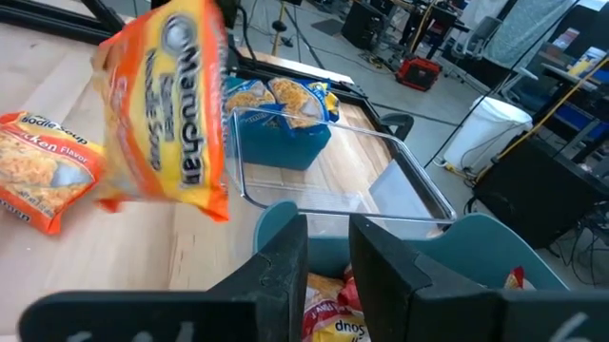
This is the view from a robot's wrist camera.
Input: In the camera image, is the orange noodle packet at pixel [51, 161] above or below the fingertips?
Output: above
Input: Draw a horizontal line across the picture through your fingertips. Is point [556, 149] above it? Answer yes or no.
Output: yes
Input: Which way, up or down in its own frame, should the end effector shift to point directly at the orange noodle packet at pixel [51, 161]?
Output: down
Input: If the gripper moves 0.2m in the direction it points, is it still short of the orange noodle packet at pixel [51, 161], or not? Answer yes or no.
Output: no
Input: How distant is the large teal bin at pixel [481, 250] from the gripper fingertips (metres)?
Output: roughly 0.278m
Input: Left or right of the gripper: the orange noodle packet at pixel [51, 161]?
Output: left
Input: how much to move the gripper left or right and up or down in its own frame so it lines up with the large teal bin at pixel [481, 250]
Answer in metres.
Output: right by 0.173m / down by 0.131m
